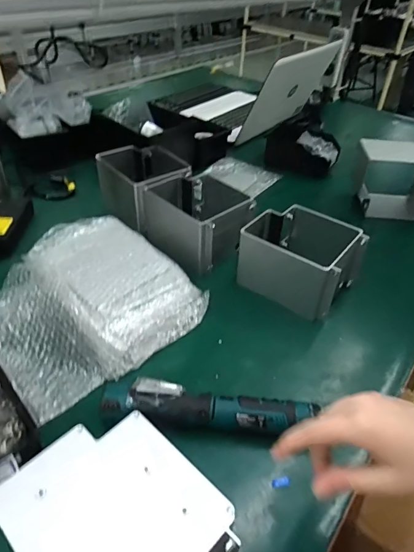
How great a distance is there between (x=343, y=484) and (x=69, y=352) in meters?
0.36

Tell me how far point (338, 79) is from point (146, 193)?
0.98 m

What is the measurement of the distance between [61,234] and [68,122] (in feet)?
1.49

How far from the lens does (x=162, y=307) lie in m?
0.54

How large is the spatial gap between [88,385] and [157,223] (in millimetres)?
313

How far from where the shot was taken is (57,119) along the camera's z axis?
35.80 inches

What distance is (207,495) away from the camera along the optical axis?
12.26 inches

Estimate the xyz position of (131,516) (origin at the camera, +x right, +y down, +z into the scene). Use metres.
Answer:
(-0.057, 0.181, 0.300)

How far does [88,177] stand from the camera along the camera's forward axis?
36.23 inches

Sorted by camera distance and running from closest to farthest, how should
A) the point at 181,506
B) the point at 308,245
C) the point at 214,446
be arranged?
the point at 181,506, the point at 214,446, the point at 308,245

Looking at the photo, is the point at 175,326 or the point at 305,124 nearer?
the point at 175,326

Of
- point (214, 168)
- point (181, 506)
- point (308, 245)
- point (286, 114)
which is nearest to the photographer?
point (181, 506)

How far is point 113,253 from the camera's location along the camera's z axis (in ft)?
1.95

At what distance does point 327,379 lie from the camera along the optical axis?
1.756 ft

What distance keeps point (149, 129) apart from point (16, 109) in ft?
1.11

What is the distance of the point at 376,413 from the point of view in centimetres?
27.8

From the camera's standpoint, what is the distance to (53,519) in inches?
11.74

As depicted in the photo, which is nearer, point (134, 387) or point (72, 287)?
point (134, 387)

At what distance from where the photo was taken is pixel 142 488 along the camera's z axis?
1.035 ft

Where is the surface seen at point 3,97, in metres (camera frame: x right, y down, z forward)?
(-0.477, -0.419, 0.945)

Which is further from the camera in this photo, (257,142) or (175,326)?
(257,142)

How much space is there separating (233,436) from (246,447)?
0.02 metres

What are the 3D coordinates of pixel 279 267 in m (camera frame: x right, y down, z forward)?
(0.109, -0.013, 0.591)
